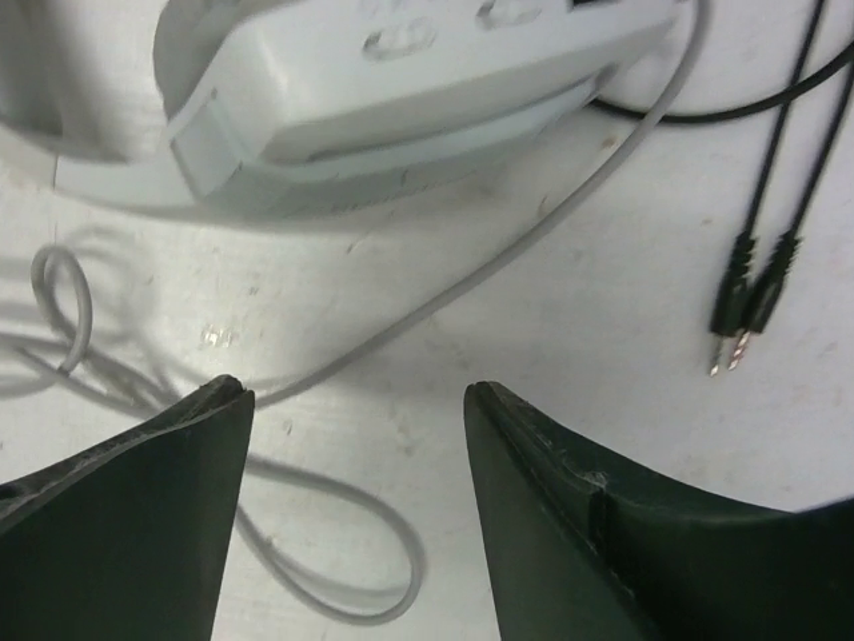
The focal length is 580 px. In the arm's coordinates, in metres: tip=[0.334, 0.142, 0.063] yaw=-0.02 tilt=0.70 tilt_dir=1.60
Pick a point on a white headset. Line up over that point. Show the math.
White headset: at (344, 100)
Spot straight below the gripper: (363, 344)
Error right in the picture: about 0.000 m
Error up in the picture: about 0.065 m
Picture right, in the arm's axes = (cos(yaw), sin(yaw)) = (cos(-0.02), sin(-0.02)) = (1.000, -0.020)
Picture up, in the arm's axes = (-sin(yaw), cos(yaw)) = (0.020, 1.000)
Move = error right * picture right + error up * picture up = 0.000 * (1.000, -0.020) + 0.065 * (0.020, 1.000) = (0.001, 0.065) m
New position = tip + move = (0.334, 0.142) + (0.001, 0.065) = (0.335, 0.207) m
Distance to move = sqrt(0.001^2 + 0.065^2) = 0.065 m
Lined up before moving (within 0.02 m)? 0.065 >= 0.02, so no
